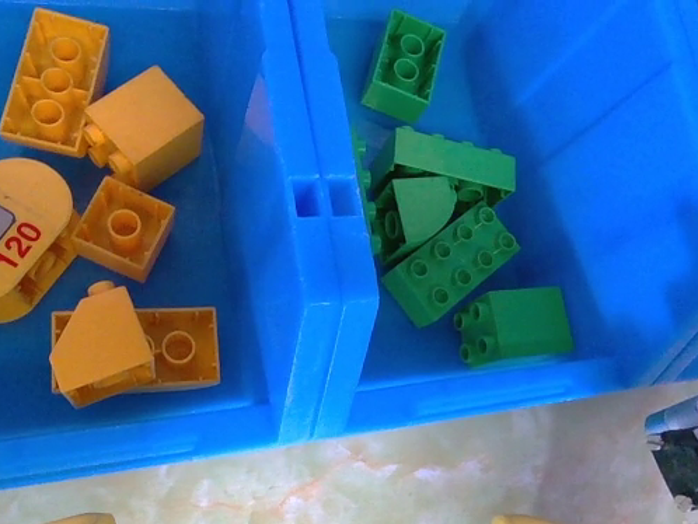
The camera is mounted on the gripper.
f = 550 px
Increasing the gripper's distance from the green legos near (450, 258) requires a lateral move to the left.
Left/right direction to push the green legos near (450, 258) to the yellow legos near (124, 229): left.
